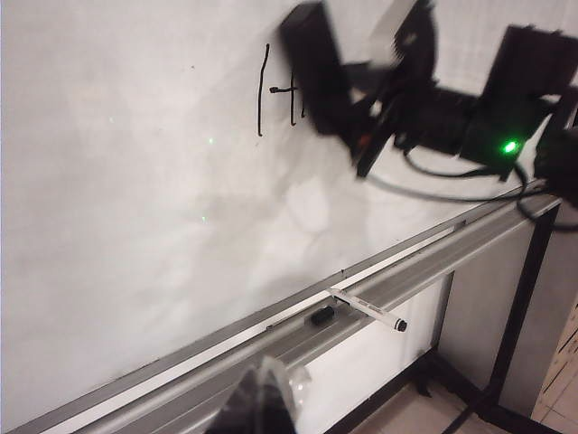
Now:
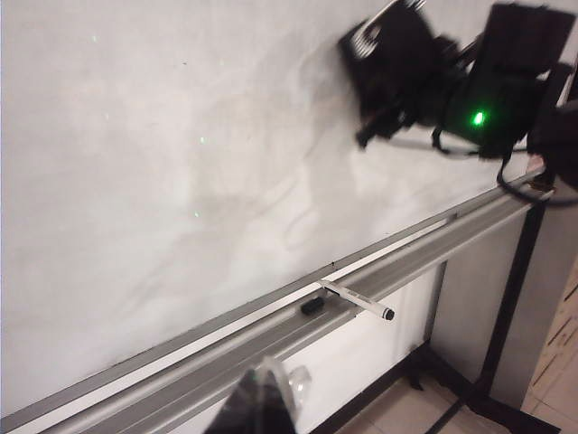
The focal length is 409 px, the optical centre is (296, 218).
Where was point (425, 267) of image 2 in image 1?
[437, 274]
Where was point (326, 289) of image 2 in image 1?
[336, 298]
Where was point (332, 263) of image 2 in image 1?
[342, 271]
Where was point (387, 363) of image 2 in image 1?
[394, 369]
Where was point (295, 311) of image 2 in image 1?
[305, 321]
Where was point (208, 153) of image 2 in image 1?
[216, 158]
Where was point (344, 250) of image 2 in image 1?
[354, 258]
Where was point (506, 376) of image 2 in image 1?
[515, 384]
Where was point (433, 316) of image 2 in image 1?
[441, 322]
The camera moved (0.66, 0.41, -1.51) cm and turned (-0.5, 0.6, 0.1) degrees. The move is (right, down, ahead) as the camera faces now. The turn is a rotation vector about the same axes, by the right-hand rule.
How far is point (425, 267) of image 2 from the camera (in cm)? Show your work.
In image 1: (437, 274)
Lens distortion: small
Corrected for the turn = (437, 274) rotated by (0.5, -0.6, -0.1) degrees = (432, 270)
Disparity in x = 432 - 425 = 7 px, too small to triangulate
Depth by eye: about 69.9 cm
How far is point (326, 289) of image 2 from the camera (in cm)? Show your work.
In image 1: (336, 298)
Lens distortion: small
Corrected for the turn = (336, 298) rotated by (0.5, -0.6, -0.1) degrees = (332, 294)
Disparity in x = 332 - 326 = 6 px, too small to triangulate
Depth by eye: about 61.1 cm
